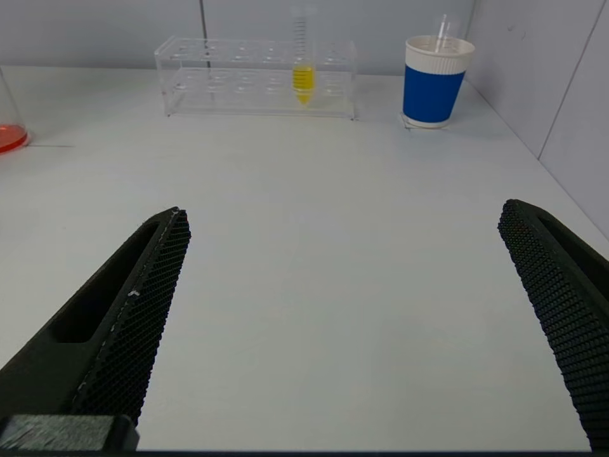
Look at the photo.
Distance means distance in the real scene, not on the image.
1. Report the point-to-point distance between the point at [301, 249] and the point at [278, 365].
4.1 inches.
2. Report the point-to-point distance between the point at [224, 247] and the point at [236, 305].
2.4 inches.
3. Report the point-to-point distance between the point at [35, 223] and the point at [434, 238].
12.9 inches.
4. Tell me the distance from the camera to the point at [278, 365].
9.4 inches.
